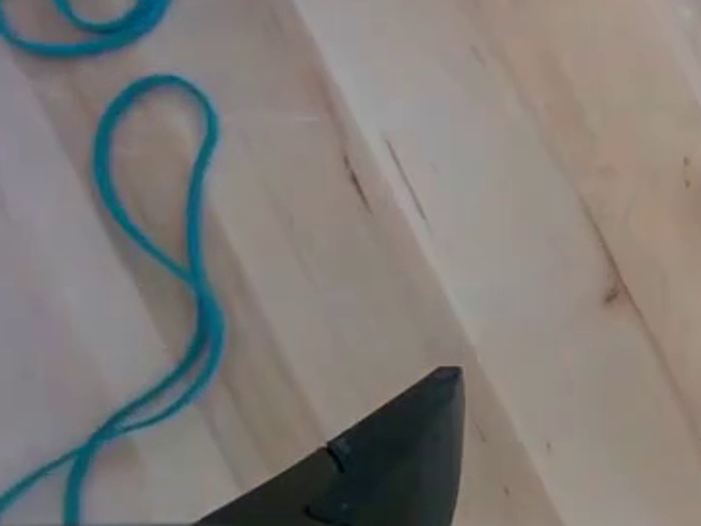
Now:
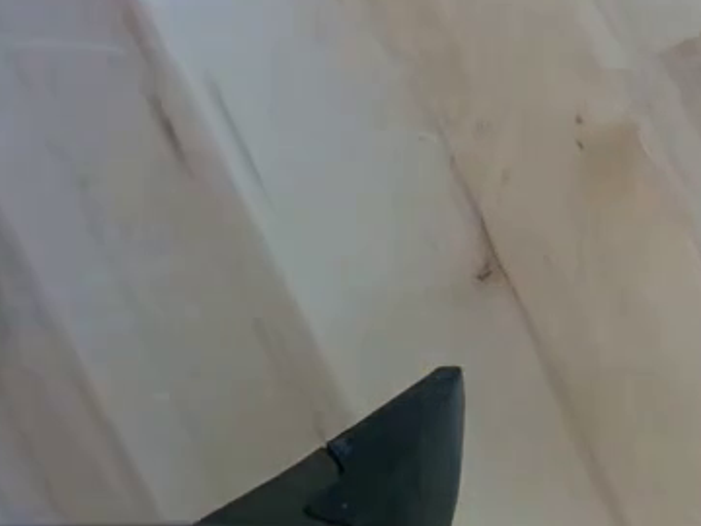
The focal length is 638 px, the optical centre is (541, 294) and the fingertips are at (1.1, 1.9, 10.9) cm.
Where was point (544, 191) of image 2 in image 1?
[659, 224]
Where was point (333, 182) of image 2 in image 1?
[485, 220]
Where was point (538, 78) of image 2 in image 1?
[651, 127]
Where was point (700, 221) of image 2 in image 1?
out of view
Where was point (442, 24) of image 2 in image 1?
[570, 85]
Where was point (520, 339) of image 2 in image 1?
[643, 353]
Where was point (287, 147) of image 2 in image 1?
[447, 192]
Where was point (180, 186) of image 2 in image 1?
[364, 227]
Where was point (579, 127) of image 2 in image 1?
[686, 168]
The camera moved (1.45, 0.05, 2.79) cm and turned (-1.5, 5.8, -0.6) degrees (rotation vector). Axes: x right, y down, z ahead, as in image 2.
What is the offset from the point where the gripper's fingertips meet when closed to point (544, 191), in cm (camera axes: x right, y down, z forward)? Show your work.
In image 1: (659, 224)
Lens distortion: small
With the camera's turn undone = (659, 224) rotated by (1.5, -5.8, 0.6) degrees = (594, 209)
Disparity in x = 594 - 544 = 50 px
Pixels from centre = 594 - 541 = 53 px
Depth = (focal length · move right - pixels from centre · move ahead) / disparity = (638 · 1.45 - 53 · 2.79) / 50 = (925.1 - 147.87) / 50 = 777.23 / 50 = 15.5 cm
Right of the camera = (x - centre x) · depth / focal length = (544 - 541) · 15.5 / 638 = 0.1 cm
Down from the camera = (y - centre y) · depth / focal length = (191 - 294) · 15.5 / 638 = -2.5 cm
Offset = (right, down, depth) - fingertips = (0.1, -2.5, 15.5) - (1.1, 1.9, 10.9) = (-1.0, -4.4, 4.6) cm
Between the fingers? no
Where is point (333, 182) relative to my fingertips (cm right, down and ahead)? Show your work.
In image 1: (485, 220)
Lens distortion: small
With the camera's turn undone = (485, 220) rotated by (1.5, -5.8, 0.6) degrees = (420, 201)
Disparity in x = 420 - 333 = 87 px
Pixels from centre = 420 - 541 = -121 px
Depth = (focal length · move right - pixels from centre · move ahead) / disparity = (638 · 1.45 - (-121) · 2.79) / 87 = (925.1 - (-337.59)) / 87 = 1262.69 / 87 = 14.5 cm
Right of the camera = (x - centre x) · depth / focal length = (333 - 541) · 14.5 / 638 = -4.7 cm
Down from the camera = (y - centre y) · depth / focal length = (182 - 294) · 14.5 / 638 = -2.5 cm
Offset = (right, down, depth) - fingertips = (-4.7, -2.5, 14.5) - (1.1, 1.9, 10.9) = (-5.8, -4.4, 3.6) cm
Between the fingers? no
